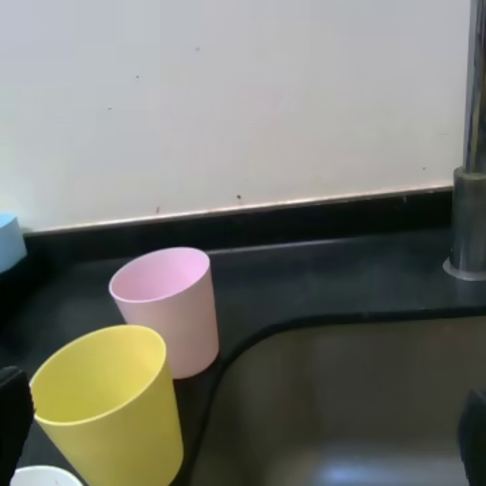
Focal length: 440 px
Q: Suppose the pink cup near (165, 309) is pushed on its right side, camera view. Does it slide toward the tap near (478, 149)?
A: no
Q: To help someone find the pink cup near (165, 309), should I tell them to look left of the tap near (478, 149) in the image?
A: yes
